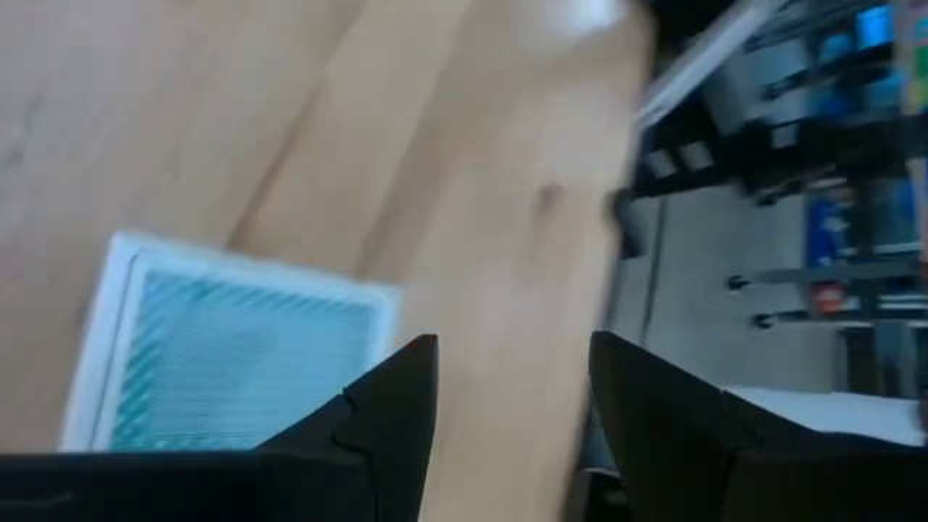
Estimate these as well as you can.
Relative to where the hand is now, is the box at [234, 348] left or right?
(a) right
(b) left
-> (b)
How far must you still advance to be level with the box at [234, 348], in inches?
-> 0.9 inches
